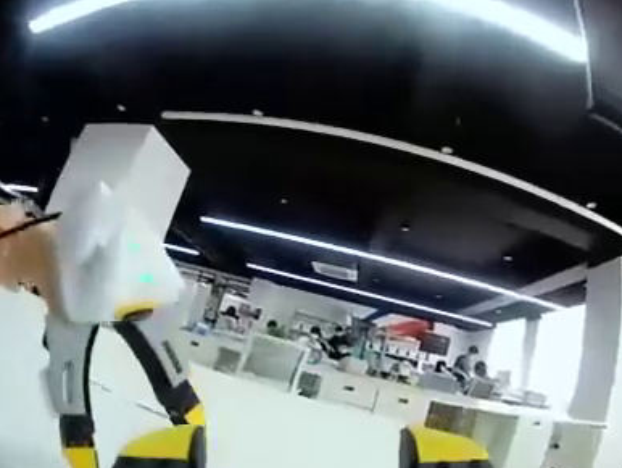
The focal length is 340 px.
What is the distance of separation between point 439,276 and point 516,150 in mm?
2808

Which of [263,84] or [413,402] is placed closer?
[413,402]

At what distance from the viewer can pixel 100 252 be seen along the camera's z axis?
0.167 m

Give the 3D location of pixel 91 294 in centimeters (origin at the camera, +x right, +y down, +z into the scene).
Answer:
(-12.6, 3.1, 16.3)

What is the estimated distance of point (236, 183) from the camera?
426.8 cm

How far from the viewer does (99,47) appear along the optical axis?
2.385m

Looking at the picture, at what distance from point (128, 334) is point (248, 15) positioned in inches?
99.17

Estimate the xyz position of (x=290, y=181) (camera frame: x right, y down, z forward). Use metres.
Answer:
(-0.233, -0.623, 3.992)

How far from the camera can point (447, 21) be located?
1.764 metres

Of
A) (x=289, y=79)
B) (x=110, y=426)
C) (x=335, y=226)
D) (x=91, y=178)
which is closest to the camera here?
(x=110, y=426)

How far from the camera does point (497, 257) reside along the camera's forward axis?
4253 millimetres

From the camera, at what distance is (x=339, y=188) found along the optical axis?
12.668 feet

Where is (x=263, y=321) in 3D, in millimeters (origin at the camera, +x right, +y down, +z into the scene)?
(-706, 1298, 4895)

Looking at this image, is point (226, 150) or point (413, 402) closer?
point (413, 402)

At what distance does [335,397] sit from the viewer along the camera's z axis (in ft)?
7.169

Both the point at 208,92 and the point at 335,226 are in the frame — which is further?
the point at 335,226

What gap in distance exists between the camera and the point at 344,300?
4.942 m

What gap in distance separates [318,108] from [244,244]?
2.855 metres

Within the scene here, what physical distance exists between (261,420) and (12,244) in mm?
566

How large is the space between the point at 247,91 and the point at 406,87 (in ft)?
4.495

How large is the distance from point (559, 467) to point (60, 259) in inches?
185.56

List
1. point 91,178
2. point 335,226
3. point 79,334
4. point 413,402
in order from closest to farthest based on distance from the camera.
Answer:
point 79,334
point 413,402
point 91,178
point 335,226

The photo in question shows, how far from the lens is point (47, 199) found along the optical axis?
3.214m
